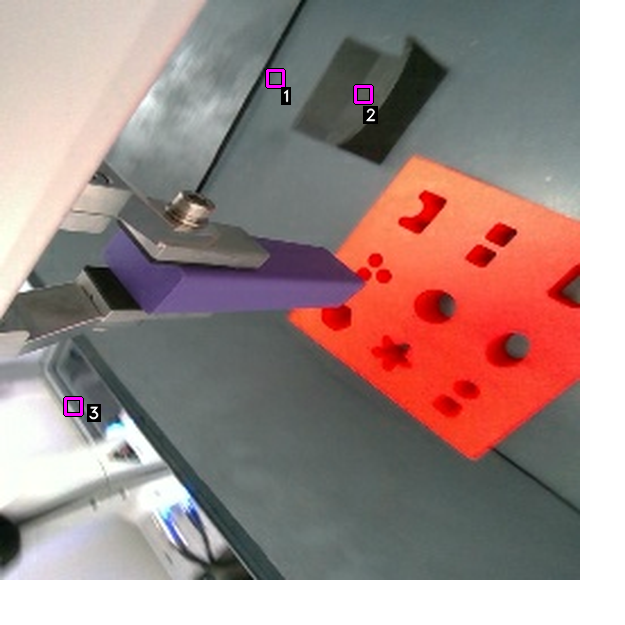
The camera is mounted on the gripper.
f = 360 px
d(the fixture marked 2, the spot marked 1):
0.14m
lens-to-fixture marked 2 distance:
0.46m
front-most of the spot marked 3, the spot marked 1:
the spot marked 1
